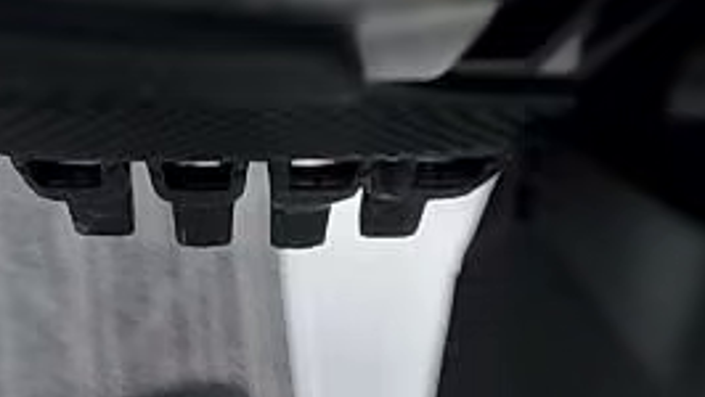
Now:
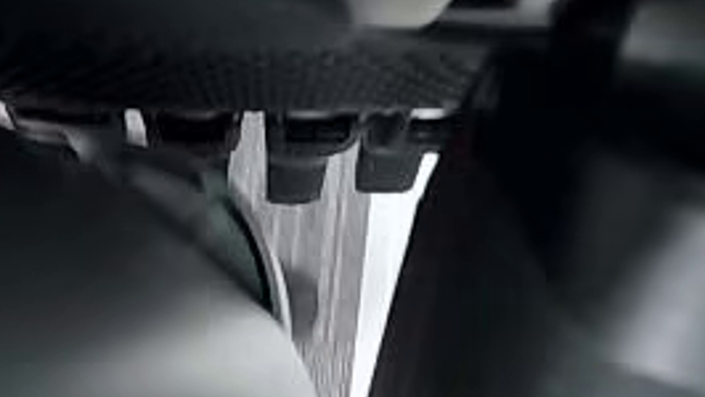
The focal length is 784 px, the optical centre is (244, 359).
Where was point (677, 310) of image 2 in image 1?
moved
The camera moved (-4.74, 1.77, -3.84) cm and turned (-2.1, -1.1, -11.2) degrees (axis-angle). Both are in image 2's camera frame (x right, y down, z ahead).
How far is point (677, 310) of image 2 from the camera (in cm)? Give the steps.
Same point in image 1: it moved, so can't triangulate
Depth by eye ≈ 4.4 cm
